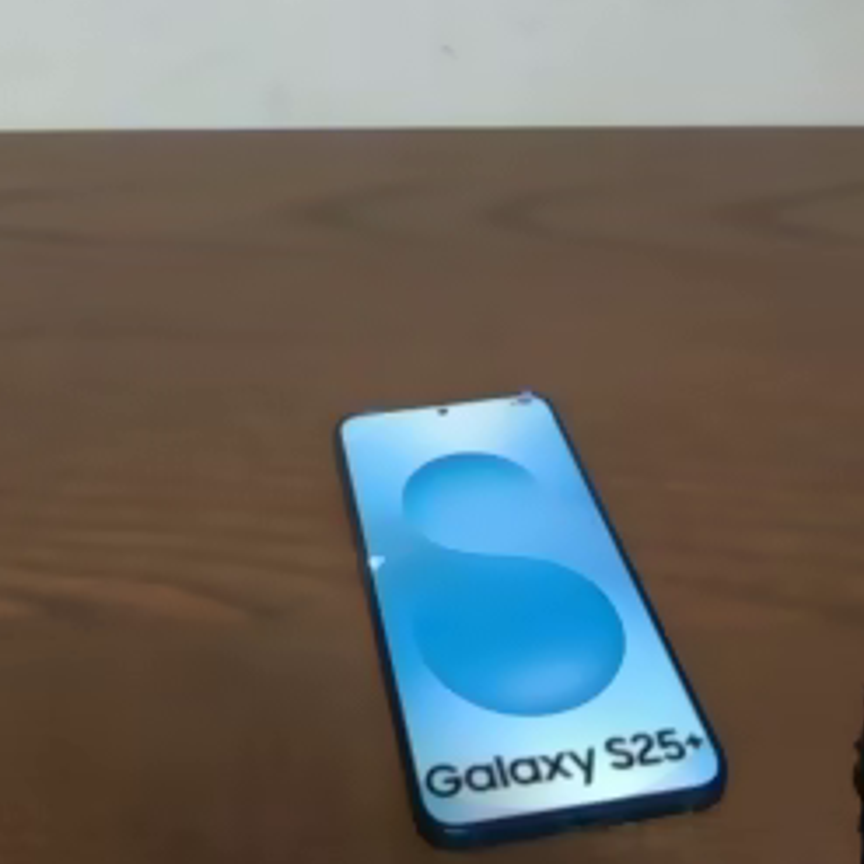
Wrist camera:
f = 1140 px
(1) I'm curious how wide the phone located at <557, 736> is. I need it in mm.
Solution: 73 mm
